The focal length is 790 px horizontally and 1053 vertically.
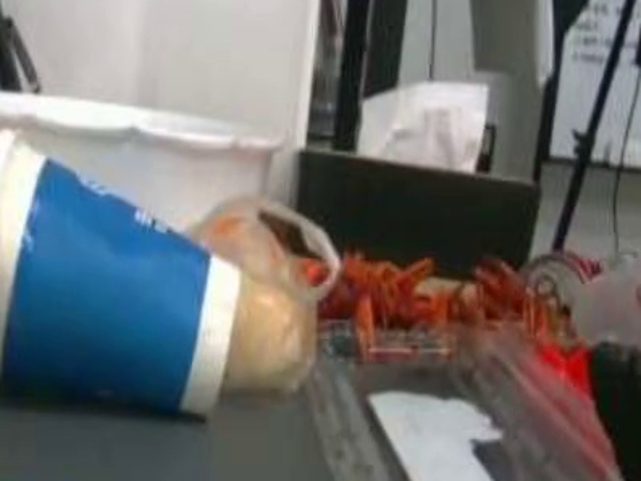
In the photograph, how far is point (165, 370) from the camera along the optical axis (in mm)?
330

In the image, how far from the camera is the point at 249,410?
0.365m

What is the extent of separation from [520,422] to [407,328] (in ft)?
0.418

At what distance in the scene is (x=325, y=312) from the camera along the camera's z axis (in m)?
0.489

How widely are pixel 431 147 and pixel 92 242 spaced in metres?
0.517

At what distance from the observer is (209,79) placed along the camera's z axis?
2.662 ft

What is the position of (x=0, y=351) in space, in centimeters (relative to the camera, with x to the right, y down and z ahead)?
(-13.4, 3.5, 31.2)

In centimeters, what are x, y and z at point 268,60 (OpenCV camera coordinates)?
(-5.5, -13.3, 80.5)

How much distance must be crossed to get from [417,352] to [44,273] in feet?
0.724

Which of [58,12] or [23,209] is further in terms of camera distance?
[58,12]

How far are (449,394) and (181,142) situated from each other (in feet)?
0.553

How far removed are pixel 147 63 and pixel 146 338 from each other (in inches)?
21.32

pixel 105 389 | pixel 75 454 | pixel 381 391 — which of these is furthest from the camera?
pixel 381 391

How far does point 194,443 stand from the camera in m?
0.320

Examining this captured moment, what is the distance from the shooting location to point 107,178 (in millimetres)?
407

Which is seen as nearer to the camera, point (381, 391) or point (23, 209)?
point (23, 209)

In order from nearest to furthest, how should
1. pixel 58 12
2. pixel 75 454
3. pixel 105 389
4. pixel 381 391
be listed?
pixel 75 454
pixel 105 389
pixel 381 391
pixel 58 12

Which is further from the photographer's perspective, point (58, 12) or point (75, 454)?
point (58, 12)

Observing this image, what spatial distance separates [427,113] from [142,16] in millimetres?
300

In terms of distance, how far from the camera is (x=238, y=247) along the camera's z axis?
1.287ft

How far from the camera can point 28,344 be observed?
312mm

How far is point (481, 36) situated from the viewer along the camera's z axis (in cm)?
161.1

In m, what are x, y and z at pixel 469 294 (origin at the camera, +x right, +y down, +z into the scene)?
(0.093, 0.028, 0.529)
